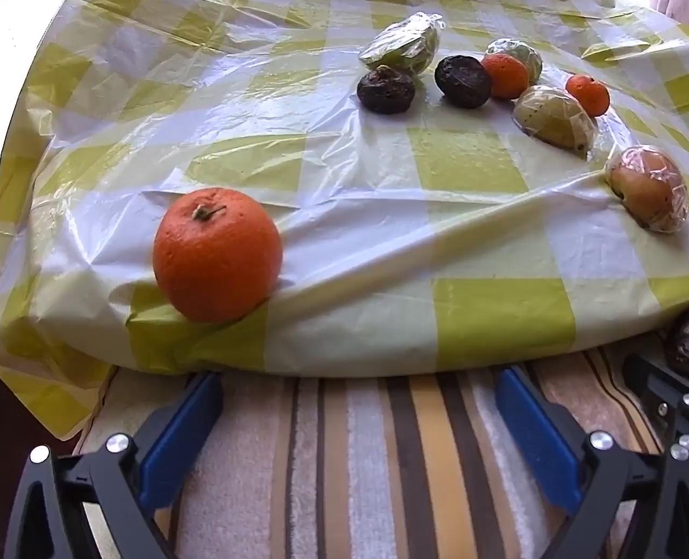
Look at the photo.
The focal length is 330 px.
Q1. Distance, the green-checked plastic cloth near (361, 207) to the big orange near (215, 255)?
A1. Straight line: 0.07 m.

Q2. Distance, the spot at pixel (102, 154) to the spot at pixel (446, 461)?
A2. Straight line: 0.24 m.

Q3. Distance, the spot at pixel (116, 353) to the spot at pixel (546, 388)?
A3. Straight line: 0.16 m.

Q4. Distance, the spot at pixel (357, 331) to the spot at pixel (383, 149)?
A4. Straight line: 0.10 m.

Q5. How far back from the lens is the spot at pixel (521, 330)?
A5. Close to 0.10 m.

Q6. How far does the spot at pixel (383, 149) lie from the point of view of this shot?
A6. Roughly 0.16 m.

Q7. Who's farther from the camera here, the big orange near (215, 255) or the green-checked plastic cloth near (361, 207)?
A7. I think the green-checked plastic cloth.

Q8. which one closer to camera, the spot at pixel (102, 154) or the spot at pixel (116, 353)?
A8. It looks like the spot at pixel (116, 353) is nearer.

